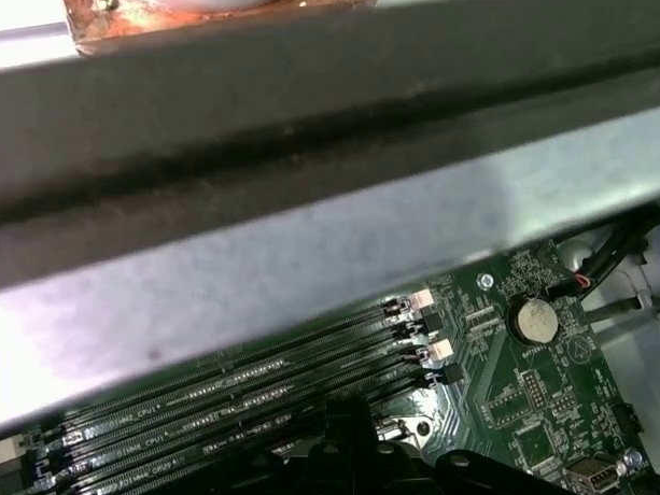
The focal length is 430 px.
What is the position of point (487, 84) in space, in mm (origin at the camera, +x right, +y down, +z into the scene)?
(11, -11, 30)

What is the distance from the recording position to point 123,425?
0.149 meters

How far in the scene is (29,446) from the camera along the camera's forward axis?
0.133 metres

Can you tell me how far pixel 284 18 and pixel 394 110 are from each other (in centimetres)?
22.5

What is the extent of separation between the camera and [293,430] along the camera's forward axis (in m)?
0.161

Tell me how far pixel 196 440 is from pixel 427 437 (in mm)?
90

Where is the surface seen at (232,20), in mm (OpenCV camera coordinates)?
(-50, -115, 215)

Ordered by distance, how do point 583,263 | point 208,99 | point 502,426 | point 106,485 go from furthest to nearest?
1. point 583,263
2. point 502,426
3. point 106,485
4. point 208,99

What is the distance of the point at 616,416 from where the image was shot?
191 mm

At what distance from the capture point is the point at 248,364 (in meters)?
0.163

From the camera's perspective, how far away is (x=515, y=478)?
3.76 inches

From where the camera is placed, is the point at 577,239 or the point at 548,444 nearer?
the point at 548,444

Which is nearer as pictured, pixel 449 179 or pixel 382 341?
pixel 449 179

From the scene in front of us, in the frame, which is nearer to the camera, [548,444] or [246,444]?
[246,444]

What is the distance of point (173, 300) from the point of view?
0.078 feet

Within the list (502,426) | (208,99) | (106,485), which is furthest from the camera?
(502,426)

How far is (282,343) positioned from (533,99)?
0.486ft

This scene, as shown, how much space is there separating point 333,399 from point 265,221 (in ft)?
0.506

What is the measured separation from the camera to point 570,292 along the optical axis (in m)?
0.192

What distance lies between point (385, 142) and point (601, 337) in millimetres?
240

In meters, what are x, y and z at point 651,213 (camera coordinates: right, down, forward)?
(0.166, -0.017, 0.221)

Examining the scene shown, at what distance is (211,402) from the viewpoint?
157 millimetres

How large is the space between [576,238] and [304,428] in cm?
17.3
